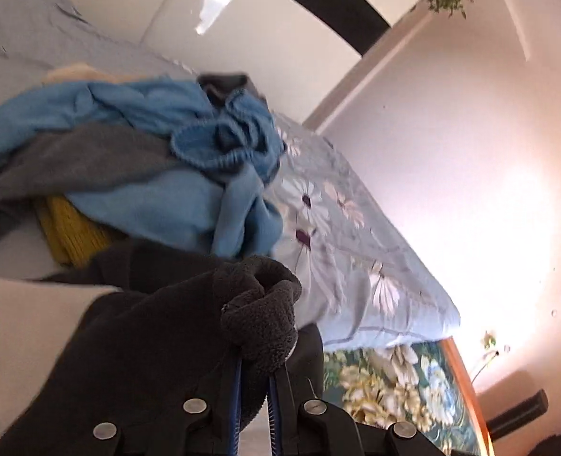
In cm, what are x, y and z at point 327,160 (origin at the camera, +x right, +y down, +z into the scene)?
(17.1, -24.6, 103.2)

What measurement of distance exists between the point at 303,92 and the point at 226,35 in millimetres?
563

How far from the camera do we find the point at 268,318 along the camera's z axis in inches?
3.66

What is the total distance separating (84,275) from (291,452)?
7.82 inches

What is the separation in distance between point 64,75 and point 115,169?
0.242m

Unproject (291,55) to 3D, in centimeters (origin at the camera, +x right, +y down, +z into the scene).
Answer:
(8.1, -91.1, 136.2)

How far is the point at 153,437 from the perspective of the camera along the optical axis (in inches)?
1.99

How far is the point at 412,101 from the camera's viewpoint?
1.896 metres

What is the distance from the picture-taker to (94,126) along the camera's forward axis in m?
0.225

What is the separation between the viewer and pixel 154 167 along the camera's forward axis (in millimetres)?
258

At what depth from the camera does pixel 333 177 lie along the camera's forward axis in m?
0.908

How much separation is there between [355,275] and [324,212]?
21.6 cm

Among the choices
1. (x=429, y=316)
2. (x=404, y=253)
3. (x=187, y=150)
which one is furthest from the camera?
(x=404, y=253)

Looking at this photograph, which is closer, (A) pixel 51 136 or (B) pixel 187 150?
(A) pixel 51 136

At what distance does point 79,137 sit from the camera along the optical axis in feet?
0.689

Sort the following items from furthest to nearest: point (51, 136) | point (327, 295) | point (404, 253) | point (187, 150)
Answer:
point (404, 253), point (327, 295), point (187, 150), point (51, 136)

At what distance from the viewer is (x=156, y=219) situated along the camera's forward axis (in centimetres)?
23.2

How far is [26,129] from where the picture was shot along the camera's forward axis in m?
0.169

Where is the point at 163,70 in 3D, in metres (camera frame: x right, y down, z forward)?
(-0.317, -0.470, 0.716)

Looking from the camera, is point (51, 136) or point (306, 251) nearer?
point (51, 136)

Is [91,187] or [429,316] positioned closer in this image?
[91,187]

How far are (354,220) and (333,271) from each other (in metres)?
0.329

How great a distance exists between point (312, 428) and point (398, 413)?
0.488m
